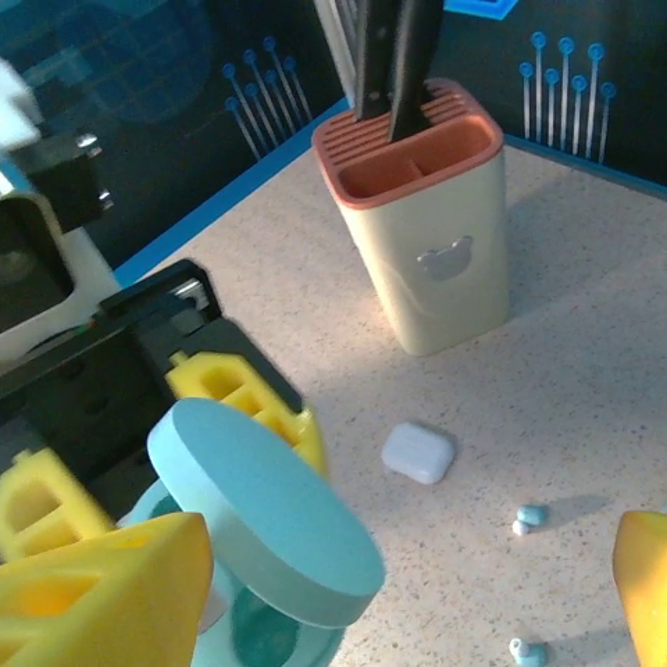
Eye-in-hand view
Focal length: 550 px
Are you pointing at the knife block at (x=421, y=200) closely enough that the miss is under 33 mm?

yep

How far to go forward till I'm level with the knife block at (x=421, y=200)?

329 mm

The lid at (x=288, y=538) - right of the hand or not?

nope

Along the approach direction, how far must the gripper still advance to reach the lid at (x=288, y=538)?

9 mm

